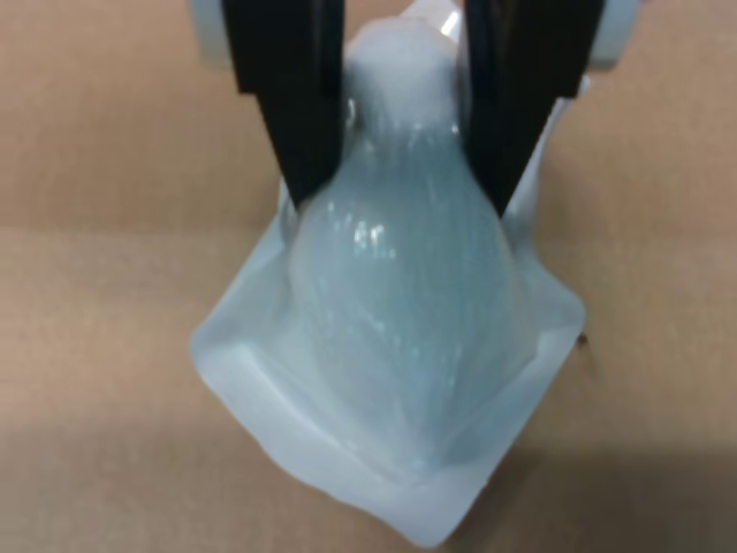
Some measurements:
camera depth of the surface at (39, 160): 14.1 centimetres
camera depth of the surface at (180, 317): 12.7 centimetres
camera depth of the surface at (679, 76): 15.7 centimetres
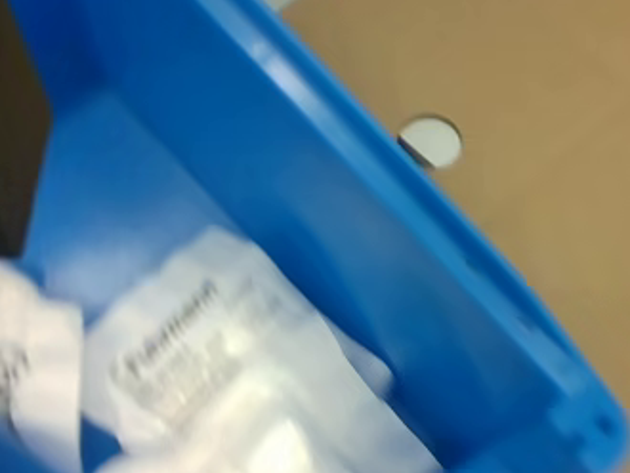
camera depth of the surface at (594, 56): 46.5 centimetres
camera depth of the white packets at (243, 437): 33.7 centimetres
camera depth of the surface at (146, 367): 36.3 centimetres
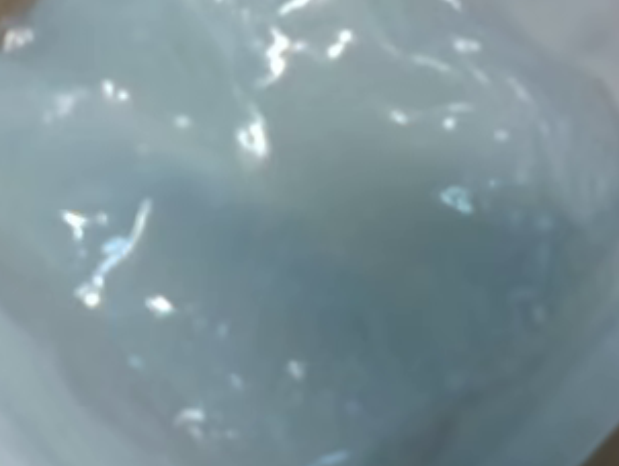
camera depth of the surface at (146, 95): 9.9 centimetres
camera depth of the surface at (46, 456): 10.8 centimetres
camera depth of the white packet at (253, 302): 9.5 centimetres
